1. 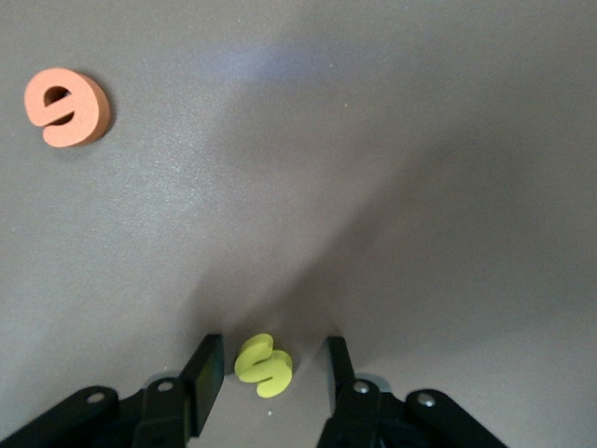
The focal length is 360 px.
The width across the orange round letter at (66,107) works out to 2.8 centimeters.
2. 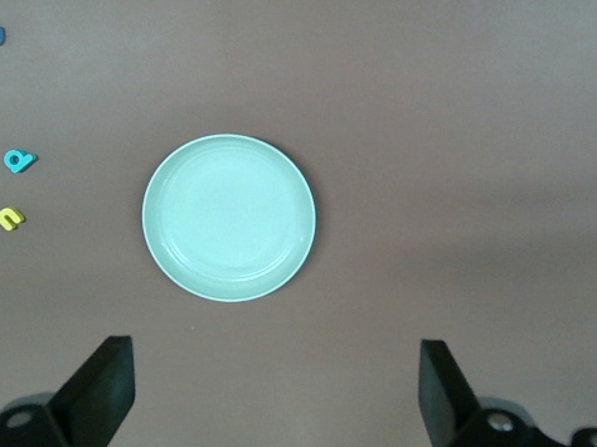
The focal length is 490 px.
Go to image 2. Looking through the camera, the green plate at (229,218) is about 58.0 centimeters away.
